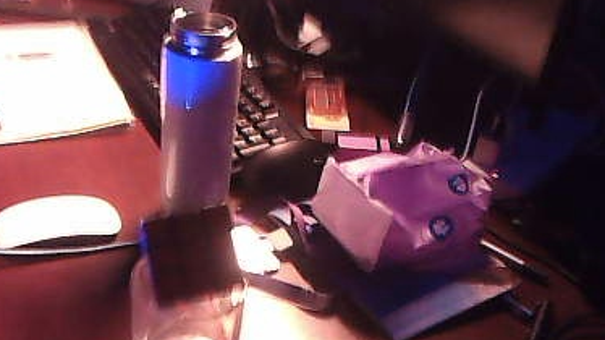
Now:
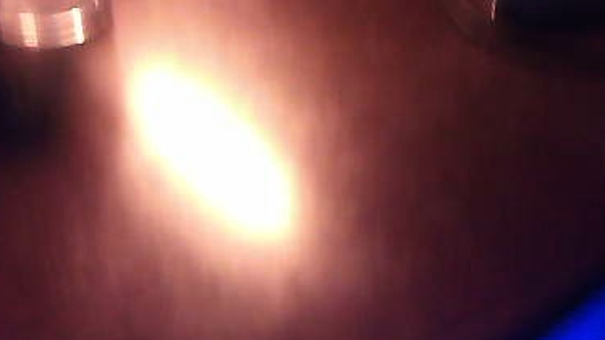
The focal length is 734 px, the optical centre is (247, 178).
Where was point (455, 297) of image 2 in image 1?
out of view
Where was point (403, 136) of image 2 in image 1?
out of view
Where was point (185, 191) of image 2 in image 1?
out of view
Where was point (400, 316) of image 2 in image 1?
out of view
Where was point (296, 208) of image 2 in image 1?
out of view
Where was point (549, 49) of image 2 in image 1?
out of view
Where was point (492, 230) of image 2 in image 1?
out of view
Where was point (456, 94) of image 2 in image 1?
out of view
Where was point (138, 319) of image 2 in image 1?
out of view
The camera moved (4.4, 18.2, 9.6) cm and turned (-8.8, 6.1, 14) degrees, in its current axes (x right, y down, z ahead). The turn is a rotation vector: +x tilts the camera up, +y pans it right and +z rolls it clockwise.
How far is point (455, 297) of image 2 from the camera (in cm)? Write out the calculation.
In image 1: out of view, so can't triangulate
Depth ≈ 26.2 cm
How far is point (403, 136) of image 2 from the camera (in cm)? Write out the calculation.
In image 1: out of view, so can't triangulate
Depth ≈ 33.7 cm
